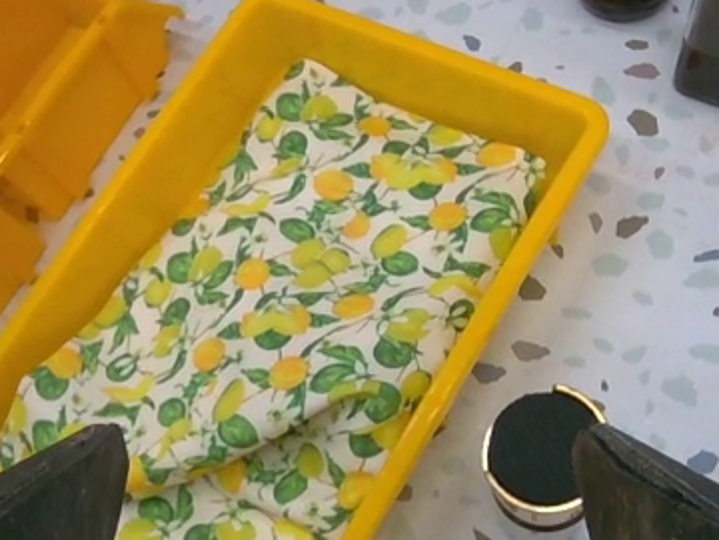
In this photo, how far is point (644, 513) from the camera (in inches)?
4.31

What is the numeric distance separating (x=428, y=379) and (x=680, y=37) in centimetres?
28.5

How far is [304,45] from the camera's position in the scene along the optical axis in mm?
528

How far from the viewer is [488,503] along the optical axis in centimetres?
41.3

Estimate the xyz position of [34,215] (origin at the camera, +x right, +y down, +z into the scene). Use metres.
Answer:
(-0.223, -0.037, 0.542)

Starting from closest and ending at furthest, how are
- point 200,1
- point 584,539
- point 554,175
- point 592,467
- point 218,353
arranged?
point 592,467 → point 584,539 → point 218,353 → point 554,175 → point 200,1

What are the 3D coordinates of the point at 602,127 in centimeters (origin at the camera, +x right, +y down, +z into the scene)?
(12.8, -7.5, 42.4)

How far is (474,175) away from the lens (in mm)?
471

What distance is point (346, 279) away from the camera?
445 mm

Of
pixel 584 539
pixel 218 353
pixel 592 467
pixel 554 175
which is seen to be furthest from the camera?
pixel 554 175

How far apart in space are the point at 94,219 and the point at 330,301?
150mm

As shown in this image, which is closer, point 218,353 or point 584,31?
point 218,353

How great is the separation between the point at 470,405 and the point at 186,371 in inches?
6.31

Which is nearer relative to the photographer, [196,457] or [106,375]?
[196,457]

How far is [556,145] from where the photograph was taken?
1.488 ft

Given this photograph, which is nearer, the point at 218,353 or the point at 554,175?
the point at 218,353

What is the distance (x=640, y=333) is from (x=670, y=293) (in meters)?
0.029

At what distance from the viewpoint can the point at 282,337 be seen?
421 millimetres

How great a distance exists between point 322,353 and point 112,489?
26.6cm

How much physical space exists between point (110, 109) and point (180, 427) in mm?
251

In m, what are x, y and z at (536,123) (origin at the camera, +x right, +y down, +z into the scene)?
(0.100, -0.082, 0.453)

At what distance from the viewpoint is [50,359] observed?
45.4 centimetres

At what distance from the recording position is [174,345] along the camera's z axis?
17.87 inches
